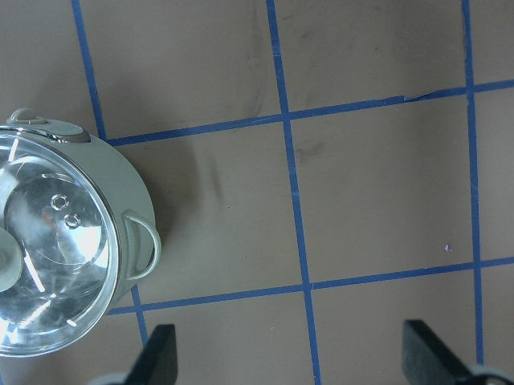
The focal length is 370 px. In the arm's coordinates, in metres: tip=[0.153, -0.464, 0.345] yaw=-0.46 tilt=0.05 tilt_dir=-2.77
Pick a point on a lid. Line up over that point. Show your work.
Lid: pixel (58, 232)
Spot straight below the gripper: (277, 202)
Offset right in the image ≈ -0.255 m
Offset up in the image ≈ -0.019 m
Image right, in the arm's axes = (cos(yaw), sin(yaw)) = (cos(-0.46), sin(-0.46)) = (0.896, -0.444)
Image up, in the arm's axes = (-sin(yaw), cos(yaw)) = (0.444, 0.896)
Move = offset right × image right + offset up × image up = -0.255 × (0.896, -0.444) + (-0.019) × (0.444, 0.896) = (-0.237, 0.096) m
Target = tip + move = (0.153, -0.464) + (-0.237, 0.096) = (-0.084, -0.368) m
Length of the move = √((-0.237)² + 0.096²) = 0.256 m
Lined up before moving (within 0.02 m)? 0.256 ≥ 0.02, so no
